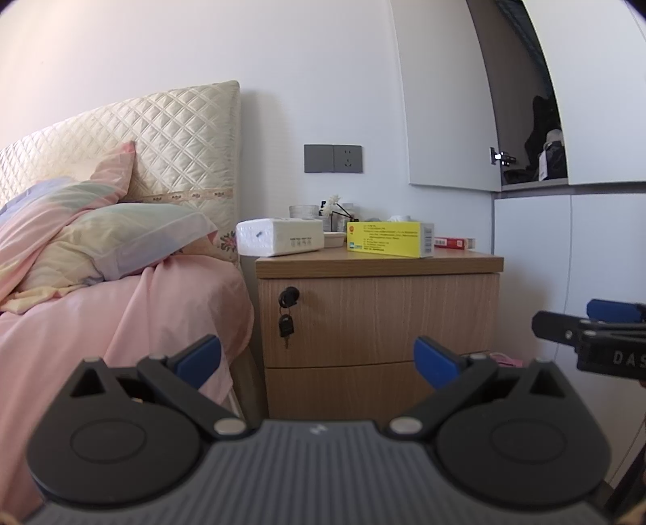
The range offset of the point at (407, 107) beyond the point at (266, 375) is 36 cm.
The range offset of the point at (535, 353) beyond the point at (187, 374) is 58 cm.
The range offset of the point at (526, 242) beyond the point at (75, 181) is 18 cm.
